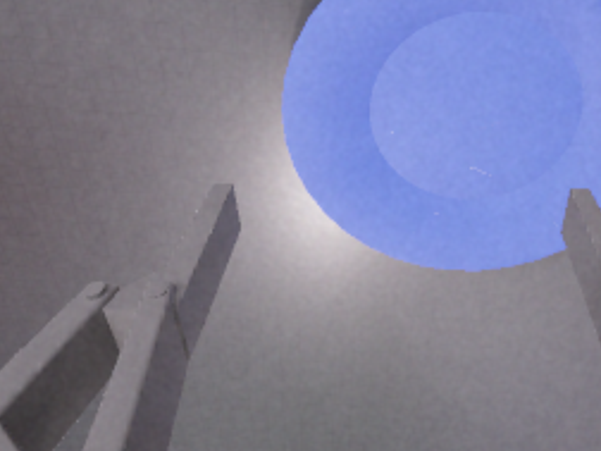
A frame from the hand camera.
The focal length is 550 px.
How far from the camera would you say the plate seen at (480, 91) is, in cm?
Its depth is about 21.8 centimetres.
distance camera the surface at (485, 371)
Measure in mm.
I'd estimate 340 millimetres.
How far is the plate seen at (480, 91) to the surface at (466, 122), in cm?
The distance is about 1.6 centimetres.
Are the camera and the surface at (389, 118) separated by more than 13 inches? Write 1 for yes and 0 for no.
0
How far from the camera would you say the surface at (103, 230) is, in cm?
Maybe 30.6 centimetres.
